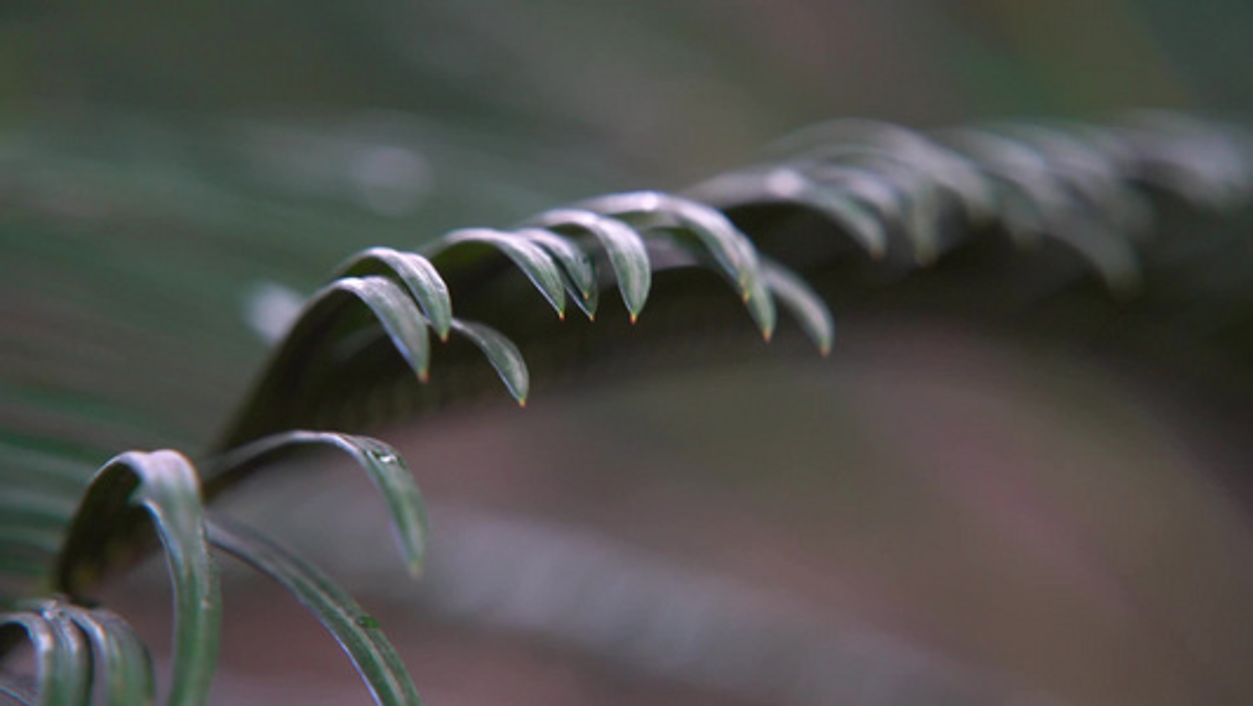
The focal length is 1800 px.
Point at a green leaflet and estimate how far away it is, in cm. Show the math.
Position in the image: (365, 460)
Edges: (208, 462), (424, 507)
Size in pixels = √((424 - 208)² + (507 - 462)²) = 221 px
Physical size ≈ 4.2 cm
Depth = focal length × physical size / size in pixels = 1800 × 4.2 / 221 = 34.2 cm
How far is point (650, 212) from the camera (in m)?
0.44
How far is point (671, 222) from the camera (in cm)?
43.6
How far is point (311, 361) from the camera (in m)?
0.42
